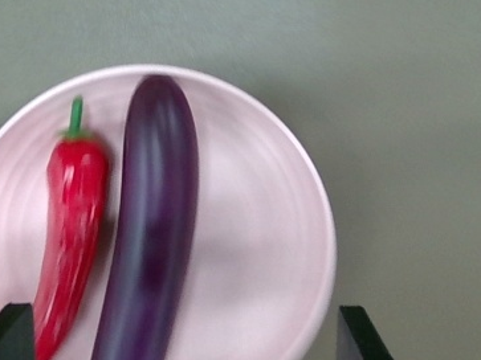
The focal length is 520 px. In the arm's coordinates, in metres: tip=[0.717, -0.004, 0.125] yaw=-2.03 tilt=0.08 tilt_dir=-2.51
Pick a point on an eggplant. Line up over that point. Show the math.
Eggplant: pixel (158, 203)
Where the gripper would land: (186, 225)
Error right in the image ≈ -0.013 m
Error up in the image ≈ 0.013 m
Image right, in the arm's axes = (cos(yaw), sin(yaw)) = (cos(-2.03), sin(-2.03)) = (-0.443, -0.896)
Image up, in the arm's axes = (-sin(yaw), cos(yaw)) = (0.896, -0.443)
Move = error right × image right + error up × image up = -0.013 × (-0.443, -0.896) + 0.013 × (0.896, -0.443) = (0.017, 0.006) m
Target = tip + move = (0.717, -0.004) + (0.017, 0.006) = (0.734, 0.002) m
Length of the move = √(0.017² + 0.006²) = 0.018 m
Already lined up (within 0.02 m)? 0.018 < 0.02, so yes
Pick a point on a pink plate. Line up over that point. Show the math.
Pink plate: pixel (256, 301)
Where the gripper would land: (186, 225)
Error right in the image ≈ 0.039 m
Error up in the image ≈ -0.056 m
Image right, in the arm's axes = (cos(yaw), sin(yaw)) = (cos(-2.03), sin(-2.03)) = (-0.443, -0.896)
Image up, in the arm's axes = (-sin(yaw), cos(yaw)) = (0.896, -0.443)
Move = error right × image right + error up × image up = 0.039 × (-0.443, -0.896) + (-0.056) × (0.896, -0.443) = (-0.067, -0.010) m
Target = tip + move = (0.717, -0.004) + (-0.067, -0.010) = (0.650, -0.014) m
Length of the move = √((-0.067)² + (-0.010)²) = 0.068 m
Already lined up (within 0.02 m)? 0.068 ≥ 0.02, so no
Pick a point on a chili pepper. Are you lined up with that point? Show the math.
Chili pepper: pixel (78, 163)
Where the gripper would land: (186, 225)
Error right in the image ≈ -0.053 m
Error up in the image ≈ 0.031 m
Image right, in the arm's axes = (cos(yaw), sin(yaw)) = (cos(-2.03), sin(-2.03)) = (-0.443, -0.896)
Image up, in the arm's axes = (-sin(yaw), cos(yaw)) = (0.896, -0.443)
Move = error right × image right + error up × image up = -0.053 × (-0.443, -0.896) + 0.031 × (0.896, -0.443) = (0.051, 0.034) m
Target = tip + move = (0.717, -0.004) + (0.051, 0.034) = (0.768, 0.030) m
Length of the move = √(0.051² + 0.034²) = 0.061 m
Lined up (within 0.02 m)? 0.061 ≥ 0.02, so no
